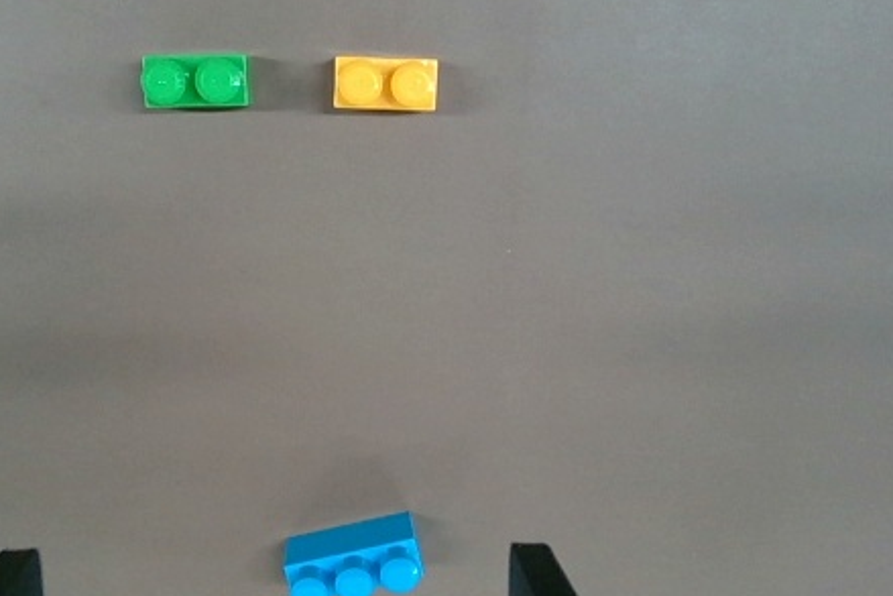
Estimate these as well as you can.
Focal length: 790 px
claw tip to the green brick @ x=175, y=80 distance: 355 millimeters.
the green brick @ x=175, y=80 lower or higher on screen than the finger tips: Higher.
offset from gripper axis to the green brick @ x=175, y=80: 81 millimeters to the left / 143 millimeters up.
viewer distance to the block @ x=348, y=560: 545 millimeters.
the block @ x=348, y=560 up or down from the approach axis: Down.
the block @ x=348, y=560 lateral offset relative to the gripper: 23 millimeters to the right.
